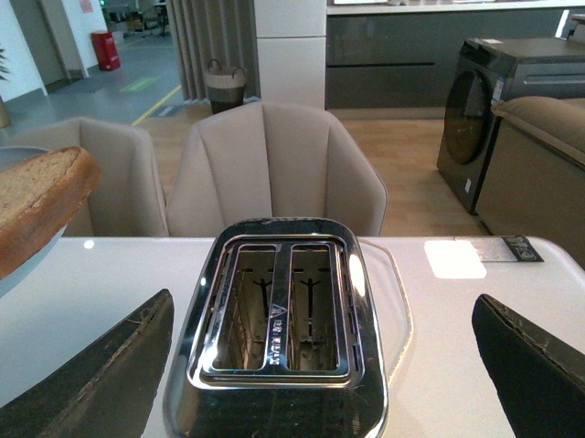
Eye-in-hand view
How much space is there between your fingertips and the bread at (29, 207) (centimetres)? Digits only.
16.3
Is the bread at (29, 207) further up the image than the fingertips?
yes
